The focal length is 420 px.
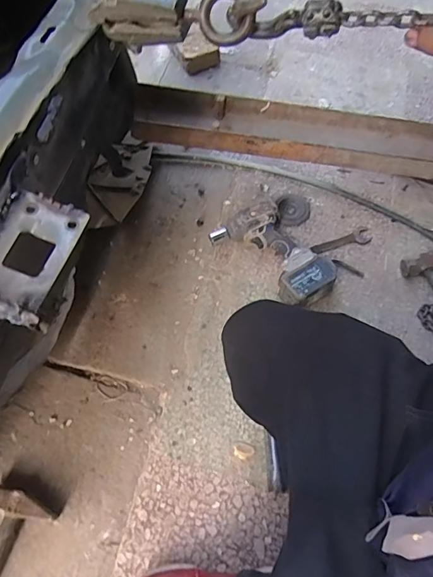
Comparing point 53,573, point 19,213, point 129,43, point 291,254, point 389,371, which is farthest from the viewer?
point 291,254

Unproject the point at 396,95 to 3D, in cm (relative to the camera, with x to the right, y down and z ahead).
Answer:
(50.6, -54.1, 117.1)

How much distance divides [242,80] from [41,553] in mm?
1229

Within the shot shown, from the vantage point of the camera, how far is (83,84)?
56.4 cm

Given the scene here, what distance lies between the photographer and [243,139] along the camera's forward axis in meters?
0.870

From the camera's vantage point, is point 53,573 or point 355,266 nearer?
point 53,573

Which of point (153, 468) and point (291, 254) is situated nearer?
point (153, 468)

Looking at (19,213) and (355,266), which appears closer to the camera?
(19,213)

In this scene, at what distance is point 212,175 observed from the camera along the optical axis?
1069mm

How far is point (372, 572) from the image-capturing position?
14.03 inches

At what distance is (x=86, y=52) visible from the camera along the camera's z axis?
1.773 feet

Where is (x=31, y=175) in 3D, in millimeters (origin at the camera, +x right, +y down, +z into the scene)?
(-215, -131, 486)

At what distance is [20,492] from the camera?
72.6 cm

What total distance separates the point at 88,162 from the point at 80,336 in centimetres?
36.4

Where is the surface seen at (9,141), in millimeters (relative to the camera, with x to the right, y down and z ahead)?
(-222, -158, 448)

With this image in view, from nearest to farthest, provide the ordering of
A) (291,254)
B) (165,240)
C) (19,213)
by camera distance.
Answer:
(19,213) → (291,254) → (165,240)

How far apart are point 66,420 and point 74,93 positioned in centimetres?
58.8

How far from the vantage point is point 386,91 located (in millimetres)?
1216

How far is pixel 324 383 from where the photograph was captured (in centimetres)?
50.3

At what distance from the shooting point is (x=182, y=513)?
2.410 ft

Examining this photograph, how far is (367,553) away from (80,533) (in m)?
0.554

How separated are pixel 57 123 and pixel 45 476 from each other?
0.620m

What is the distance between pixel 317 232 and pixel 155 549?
0.728 m
